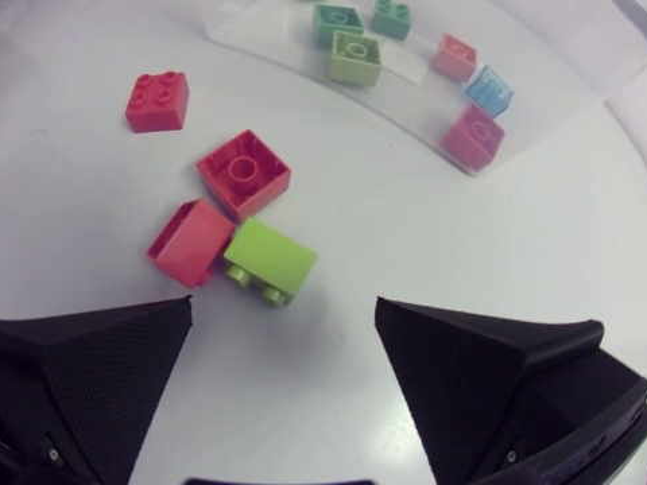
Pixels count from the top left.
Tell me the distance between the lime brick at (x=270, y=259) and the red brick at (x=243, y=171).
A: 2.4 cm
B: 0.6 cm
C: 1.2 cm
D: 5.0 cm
D
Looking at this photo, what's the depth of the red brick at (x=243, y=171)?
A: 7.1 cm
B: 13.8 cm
B
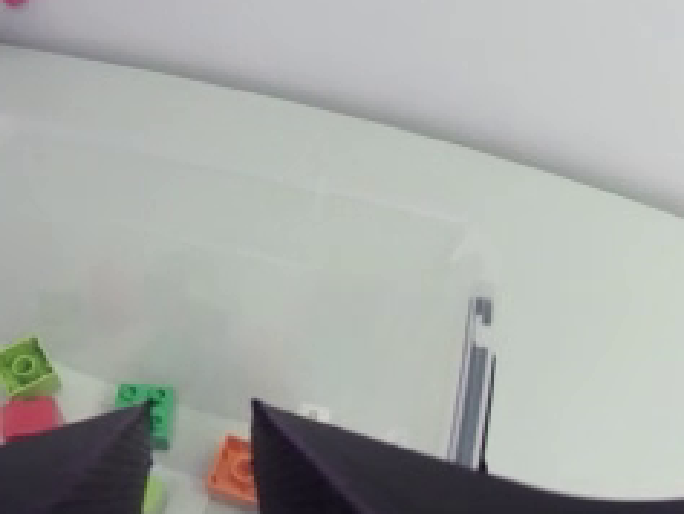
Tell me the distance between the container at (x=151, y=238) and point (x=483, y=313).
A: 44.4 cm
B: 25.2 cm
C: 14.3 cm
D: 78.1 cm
C
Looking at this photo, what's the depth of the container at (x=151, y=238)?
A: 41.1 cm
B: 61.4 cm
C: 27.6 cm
C
